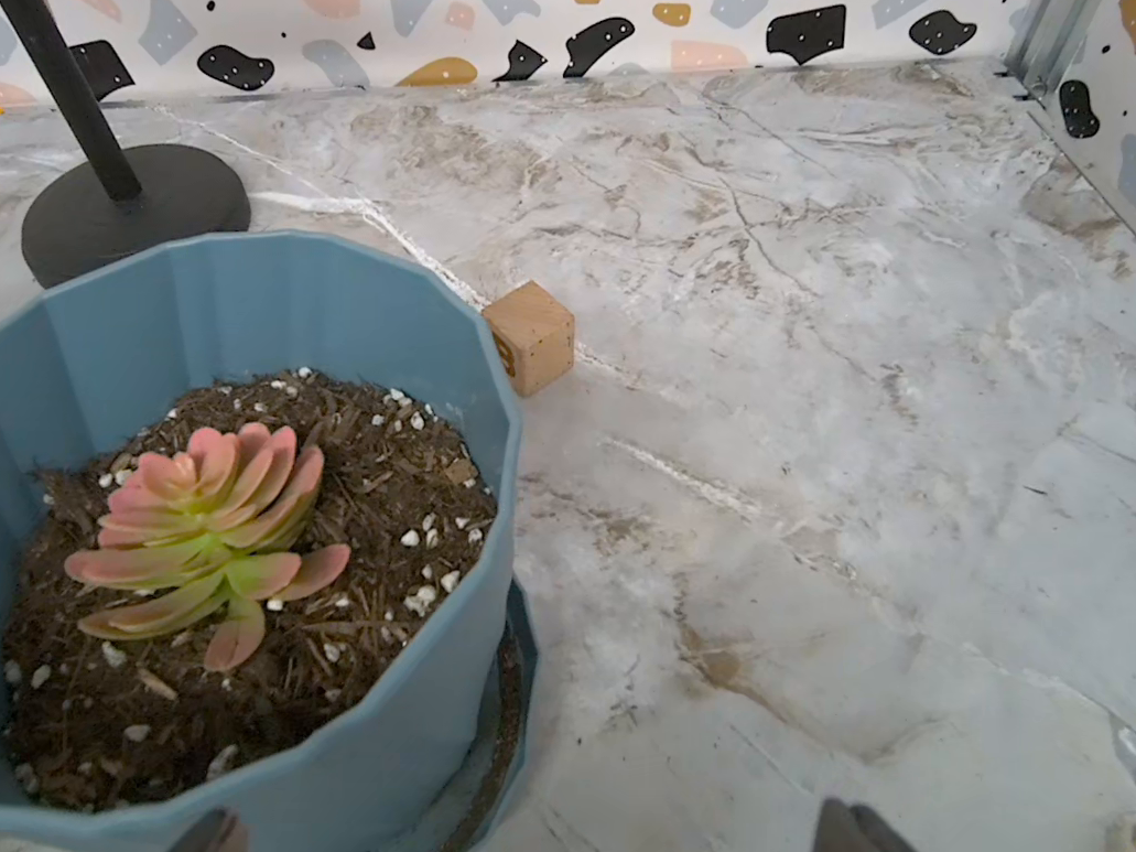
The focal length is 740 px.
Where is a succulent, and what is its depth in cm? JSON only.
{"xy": [202, 525], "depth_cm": 17.5}
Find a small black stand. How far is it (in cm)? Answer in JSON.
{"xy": [136, 198], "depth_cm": 38.0}
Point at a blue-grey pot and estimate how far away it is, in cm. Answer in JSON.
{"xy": [239, 304], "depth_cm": 21.1}
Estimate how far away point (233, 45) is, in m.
0.50
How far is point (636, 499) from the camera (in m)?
0.30
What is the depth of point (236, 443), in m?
0.18
